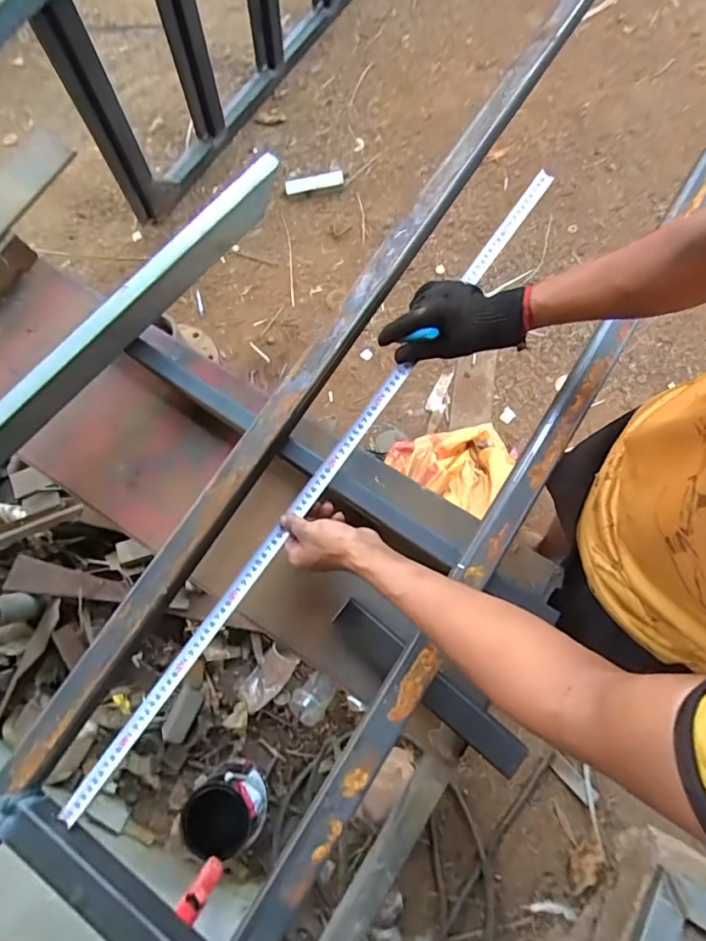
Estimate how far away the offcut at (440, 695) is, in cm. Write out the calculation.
Opposite edges: (345, 605), (514, 774)
Real size: about 28.7 cm
Apparent size = sqrt((514 - 345)^2 + (774 - 605)^2) = 239 px
Focal length: about 490 px
Depth = focal length * real size / apparent size = 490 * 28.7 / 239 = 58.8 cm
